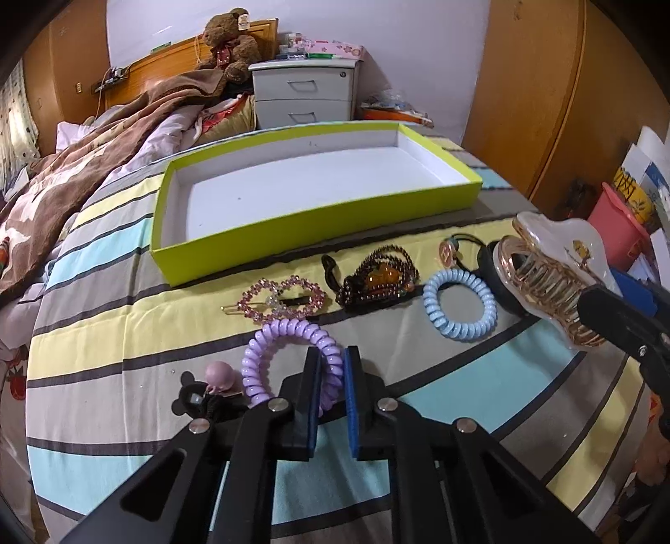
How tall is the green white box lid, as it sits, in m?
~0.032 m

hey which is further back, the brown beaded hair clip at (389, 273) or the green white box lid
the green white box lid

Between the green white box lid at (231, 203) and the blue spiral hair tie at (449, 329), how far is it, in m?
~0.195 m

